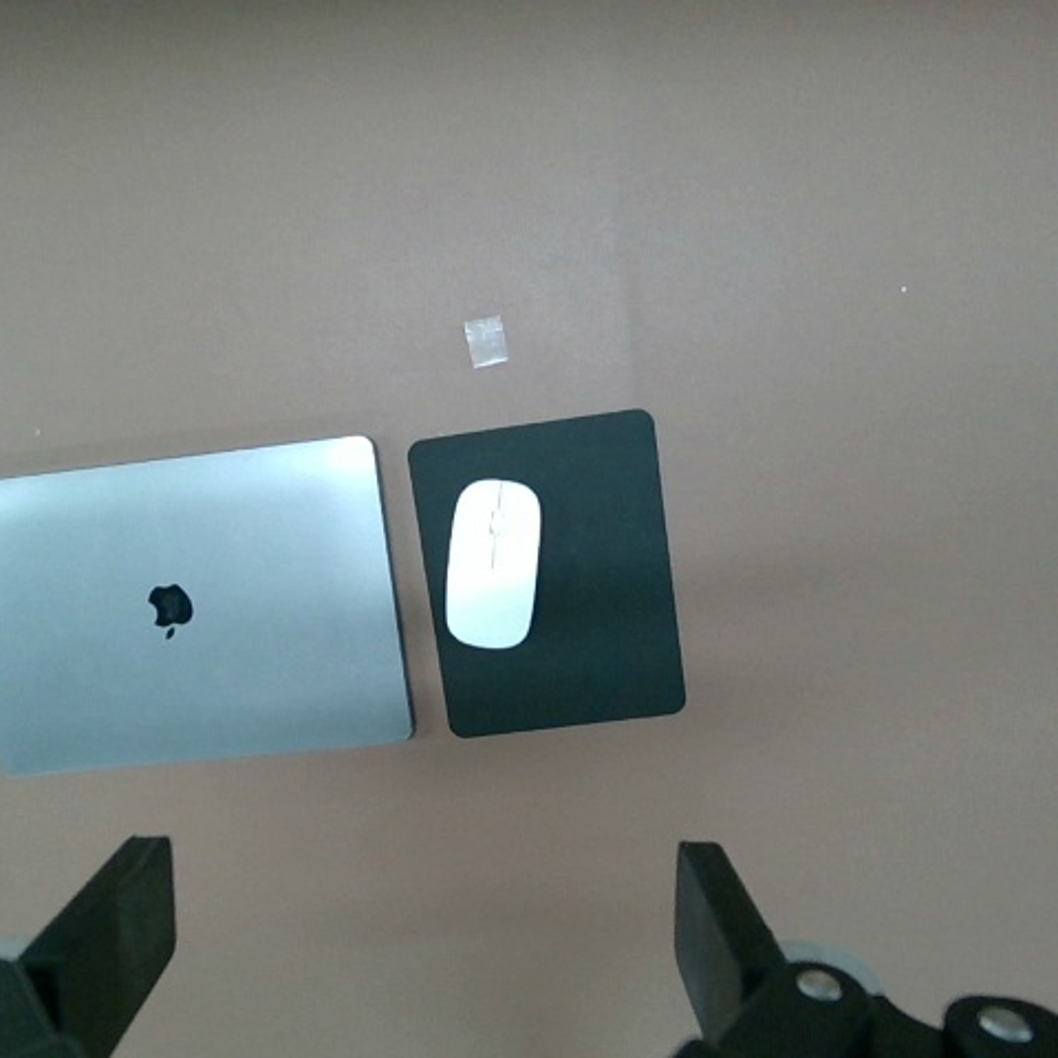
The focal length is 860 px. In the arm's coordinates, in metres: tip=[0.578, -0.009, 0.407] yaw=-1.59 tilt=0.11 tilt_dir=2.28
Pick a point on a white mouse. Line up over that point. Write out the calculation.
White mouse: pixel (497, 534)
Where the gripper would land: (514, 535)
Offset right in the picture ≈ -0.012 m
Offset up in the picture ≈ 0.001 m
Picture right, in the arm's axes = (cos(yaw), sin(yaw)) = (cos(-1.59), sin(-1.59)) = (-0.019, -1.000)
Picture up, in the arm's axes = (-sin(yaw), cos(yaw)) = (1.000, -0.019)
Move = offset right × picture right + offset up × picture up = -0.012 × (-0.019, -1.000) + 0.001 × (1.000, -0.019) = (0.001, 0.012) m
Goal = tip + move = (0.578, -0.009) + (0.001, 0.012) = (0.579, 0.003) m
Distance to move = √(0.001² + 0.012²) = 0.012 m
Lined up to begin with (within 0.02 m)? 0.012 < 0.02, so yes
